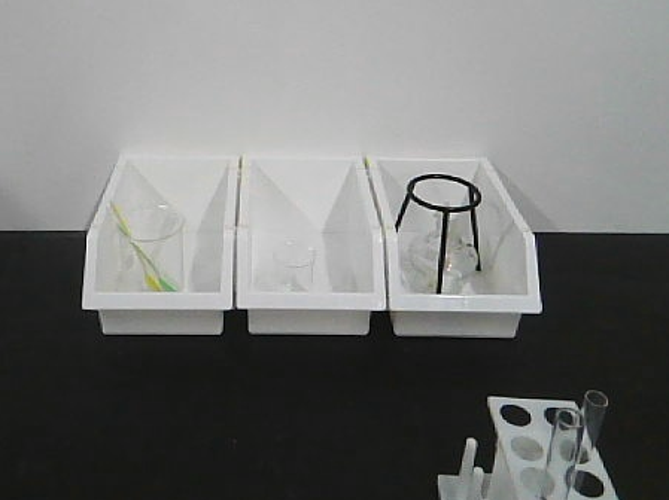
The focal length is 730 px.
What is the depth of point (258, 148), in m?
0.936
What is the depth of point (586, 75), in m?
0.900
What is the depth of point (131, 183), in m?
0.936
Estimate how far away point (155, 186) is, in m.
0.944
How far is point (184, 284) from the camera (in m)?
0.870
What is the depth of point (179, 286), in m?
0.868
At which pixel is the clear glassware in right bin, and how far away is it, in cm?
(438, 256), 85.6 cm
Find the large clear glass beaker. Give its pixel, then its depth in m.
(149, 237), 0.950 m
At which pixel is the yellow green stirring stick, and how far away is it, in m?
(154, 279), 0.864 m
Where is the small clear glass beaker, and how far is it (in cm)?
(292, 258), 90.5 cm
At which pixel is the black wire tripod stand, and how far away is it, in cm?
(408, 197), 92.9 cm
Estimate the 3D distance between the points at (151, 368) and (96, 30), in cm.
39.3
